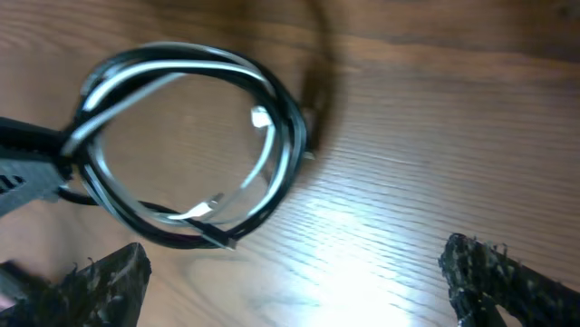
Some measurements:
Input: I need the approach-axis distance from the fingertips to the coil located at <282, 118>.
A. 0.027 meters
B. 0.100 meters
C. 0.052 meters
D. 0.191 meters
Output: B
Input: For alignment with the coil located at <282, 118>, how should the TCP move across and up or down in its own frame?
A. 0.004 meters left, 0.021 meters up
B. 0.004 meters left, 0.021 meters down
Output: A
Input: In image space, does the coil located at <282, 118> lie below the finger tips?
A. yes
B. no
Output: B
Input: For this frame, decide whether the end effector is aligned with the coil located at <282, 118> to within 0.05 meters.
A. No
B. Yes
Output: B
